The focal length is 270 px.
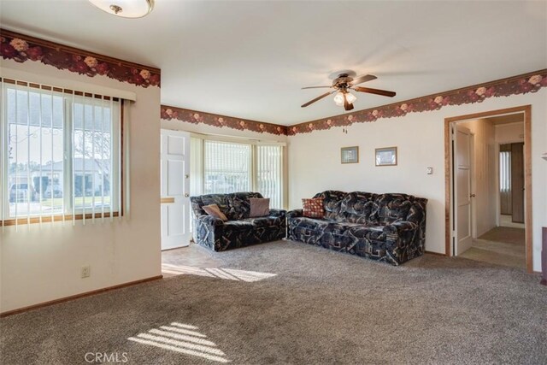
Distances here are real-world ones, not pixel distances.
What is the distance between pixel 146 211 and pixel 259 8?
2.40m

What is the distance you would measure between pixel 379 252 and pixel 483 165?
388 cm

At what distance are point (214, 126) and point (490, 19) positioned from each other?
4415mm

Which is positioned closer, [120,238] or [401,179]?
[120,238]

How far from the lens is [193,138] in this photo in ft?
17.2

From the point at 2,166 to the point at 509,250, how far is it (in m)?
6.63

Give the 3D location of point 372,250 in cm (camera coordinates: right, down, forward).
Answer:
(142, 99, 393)

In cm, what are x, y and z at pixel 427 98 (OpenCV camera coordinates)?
(245, -133, 433)

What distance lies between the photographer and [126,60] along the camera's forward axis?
299 centimetres

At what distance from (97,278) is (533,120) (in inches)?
213

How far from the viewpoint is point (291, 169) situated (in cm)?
664

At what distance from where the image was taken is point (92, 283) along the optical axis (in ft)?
9.18

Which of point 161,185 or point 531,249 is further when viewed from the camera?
point 161,185

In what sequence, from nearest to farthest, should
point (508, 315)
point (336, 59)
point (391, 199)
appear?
1. point (508, 315)
2. point (336, 59)
3. point (391, 199)

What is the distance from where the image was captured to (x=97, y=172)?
9.18 ft

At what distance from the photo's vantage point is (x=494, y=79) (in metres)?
3.62

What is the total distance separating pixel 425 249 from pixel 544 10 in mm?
3345

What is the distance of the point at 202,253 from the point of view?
4.40 metres

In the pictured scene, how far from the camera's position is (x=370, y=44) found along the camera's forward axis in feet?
8.69

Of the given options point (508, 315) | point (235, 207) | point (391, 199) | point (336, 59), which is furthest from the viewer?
point (235, 207)

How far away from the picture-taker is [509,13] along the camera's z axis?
216 centimetres

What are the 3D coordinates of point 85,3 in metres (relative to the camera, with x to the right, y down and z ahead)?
(-1.40, -1.33, 2.03)

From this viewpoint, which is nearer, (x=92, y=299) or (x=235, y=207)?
(x=92, y=299)
